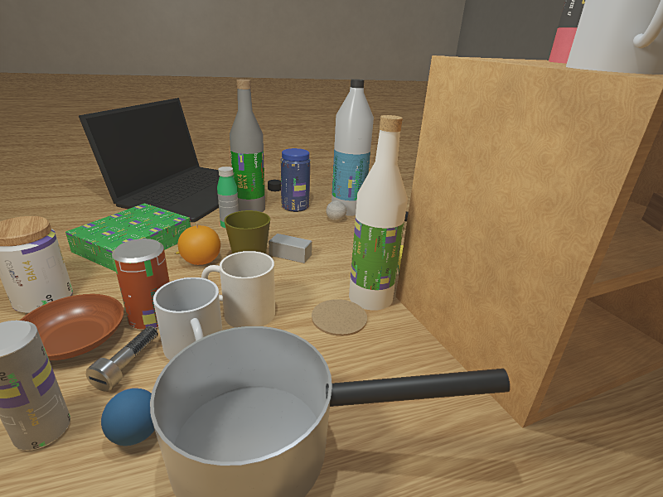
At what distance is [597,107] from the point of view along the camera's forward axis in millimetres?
337

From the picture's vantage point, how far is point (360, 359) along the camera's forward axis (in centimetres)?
55.7

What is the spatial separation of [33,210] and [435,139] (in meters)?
0.928

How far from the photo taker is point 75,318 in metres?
0.593

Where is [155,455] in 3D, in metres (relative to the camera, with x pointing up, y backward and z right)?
(-0.217, -0.417, -0.184)

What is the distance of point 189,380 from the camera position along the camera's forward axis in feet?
1.445

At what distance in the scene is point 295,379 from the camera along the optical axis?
1.568ft

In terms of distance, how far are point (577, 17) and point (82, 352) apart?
29.50 inches

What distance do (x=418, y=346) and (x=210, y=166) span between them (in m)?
0.977

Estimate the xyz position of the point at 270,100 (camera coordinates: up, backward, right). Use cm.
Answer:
(96.0, -258.9, -39.5)

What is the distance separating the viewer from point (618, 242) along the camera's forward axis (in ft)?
1.543

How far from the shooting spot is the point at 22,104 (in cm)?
205.9

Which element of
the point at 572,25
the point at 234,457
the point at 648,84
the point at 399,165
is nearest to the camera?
the point at 648,84

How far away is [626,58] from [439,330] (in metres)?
0.389

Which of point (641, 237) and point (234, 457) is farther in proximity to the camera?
point (641, 237)

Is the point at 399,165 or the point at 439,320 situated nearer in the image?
the point at 439,320

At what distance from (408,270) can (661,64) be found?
387 millimetres

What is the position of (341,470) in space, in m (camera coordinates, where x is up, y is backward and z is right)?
(-0.230, -0.413, 0.010)

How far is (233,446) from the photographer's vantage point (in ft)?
1.398

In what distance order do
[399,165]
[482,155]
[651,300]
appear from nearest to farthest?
[482,155], [651,300], [399,165]

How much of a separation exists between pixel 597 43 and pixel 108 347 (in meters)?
0.674

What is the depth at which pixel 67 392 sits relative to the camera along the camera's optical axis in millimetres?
483

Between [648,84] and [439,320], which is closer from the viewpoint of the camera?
[648,84]
